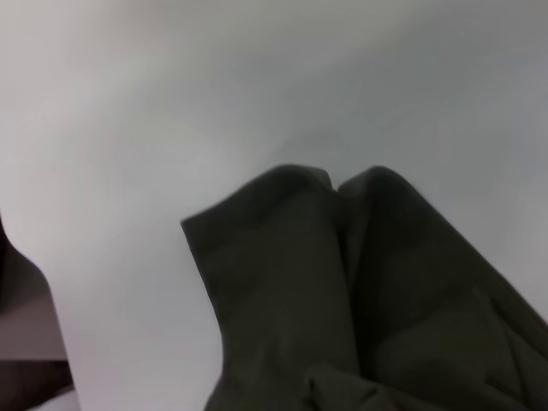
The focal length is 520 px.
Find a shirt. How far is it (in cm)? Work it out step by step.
Location: (342, 300)
Edge pixels: (205, 288), (513, 288)
Size in the image = 513 − 205 = 308 px
Real size ≈ 17.4 cm
Distance = focal length × real size ÷ size in the image = 520 × 17.4 ÷ 308 = 29.4 cm
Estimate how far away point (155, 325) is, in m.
0.333
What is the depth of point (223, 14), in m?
0.390
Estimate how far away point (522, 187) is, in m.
0.293
